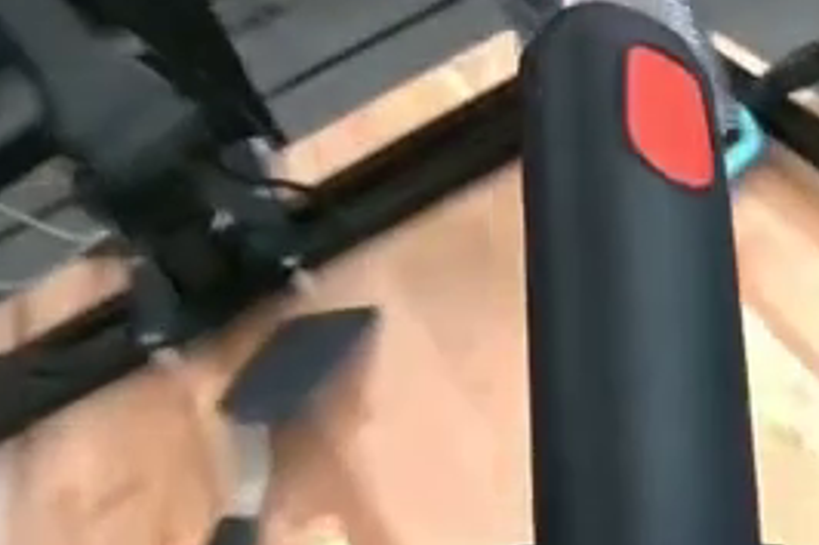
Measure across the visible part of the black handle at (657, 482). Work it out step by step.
Physical size ≈ 2.1 cm
Endpoints: (534, 485), (753, 480)
Apparent size = √((753 − 534)² + (485 − 480)²) = 219 px
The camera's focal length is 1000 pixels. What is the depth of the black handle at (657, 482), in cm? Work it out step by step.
Depth = focal length × physical size / apparent size = 1000 × 2.1 / 219 = 9.6 cm
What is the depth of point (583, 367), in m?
0.10
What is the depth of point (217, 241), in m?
0.68
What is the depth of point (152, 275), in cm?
71.1
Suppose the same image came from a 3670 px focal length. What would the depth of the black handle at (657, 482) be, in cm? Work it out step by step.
Depth = focal length × physical size / apparent size = 3670 × 2.1 / 219 = 35.2 cm
